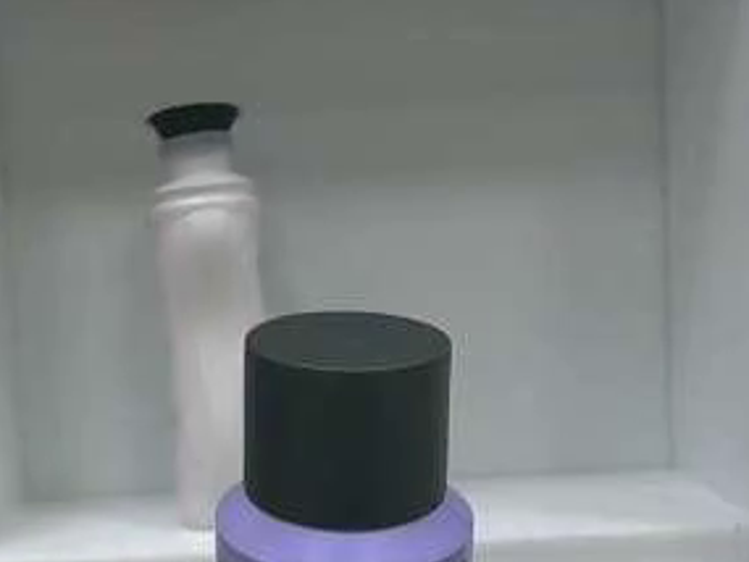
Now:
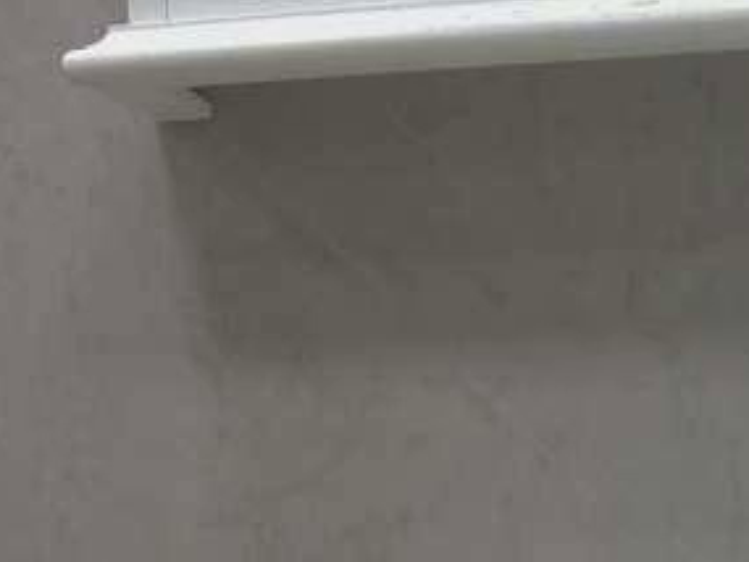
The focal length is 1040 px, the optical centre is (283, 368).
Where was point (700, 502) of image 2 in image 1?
out of view
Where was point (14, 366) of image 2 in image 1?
out of view
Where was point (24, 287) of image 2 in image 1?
out of view
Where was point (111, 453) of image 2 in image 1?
out of view
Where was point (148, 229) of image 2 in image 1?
out of view
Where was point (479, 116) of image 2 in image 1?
out of view
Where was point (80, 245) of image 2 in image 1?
out of view
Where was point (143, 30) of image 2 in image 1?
out of view
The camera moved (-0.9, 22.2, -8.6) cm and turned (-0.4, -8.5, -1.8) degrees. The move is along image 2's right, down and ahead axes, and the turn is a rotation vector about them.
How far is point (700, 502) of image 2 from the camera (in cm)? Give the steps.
Same point in image 1: out of view, so can't triangulate
Depth by eye ~ 51.2 cm
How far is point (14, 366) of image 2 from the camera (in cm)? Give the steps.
Same point in image 1: out of view, so can't triangulate
Depth by eye ~ 56.9 cm
